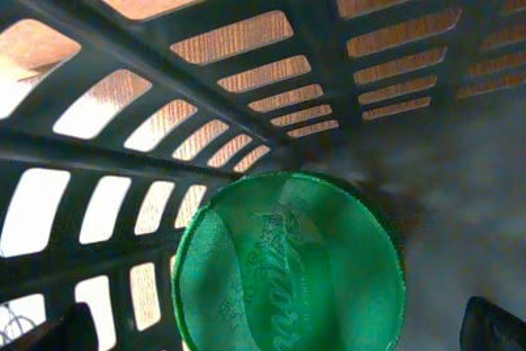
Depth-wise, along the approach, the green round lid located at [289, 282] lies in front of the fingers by 0.021 metres.
